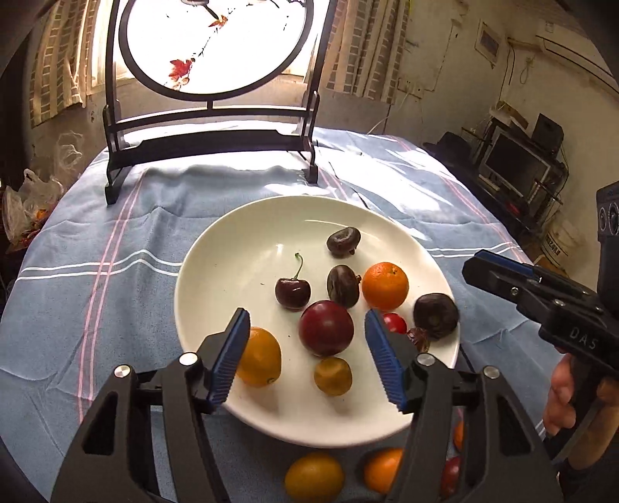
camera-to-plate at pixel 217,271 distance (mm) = 206
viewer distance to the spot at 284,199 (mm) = 271
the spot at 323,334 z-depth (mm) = 157
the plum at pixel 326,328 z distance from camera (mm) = 158
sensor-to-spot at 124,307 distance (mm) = 164
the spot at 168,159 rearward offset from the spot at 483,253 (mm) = 211
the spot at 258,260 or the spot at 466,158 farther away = spot at 466,158
